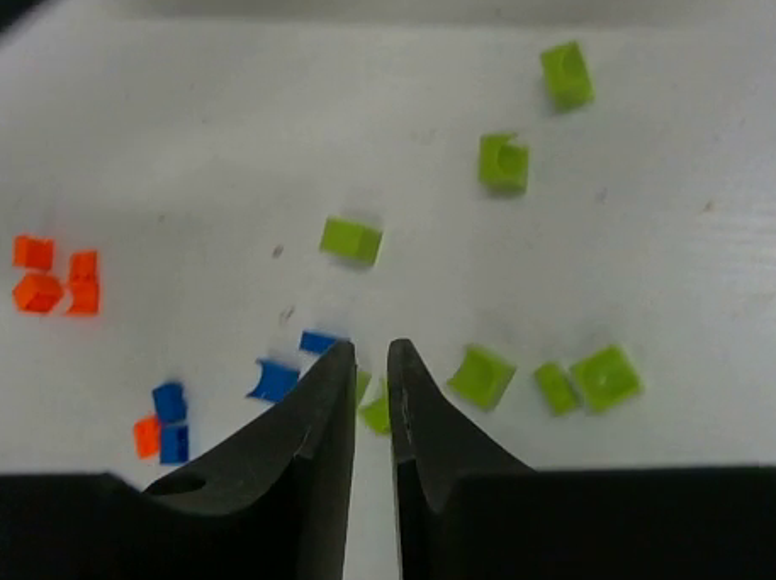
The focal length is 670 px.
### If you packed items into a bag while scanning the picture left to right, would the blue lego located at (277, 372) go in after the orange brick located at (39, 292)?
Yes

### If the orange brick located at (39, 292) drifted to the left in the image, would it gain clearance from the blue lego located at (277, 372)?
Yes

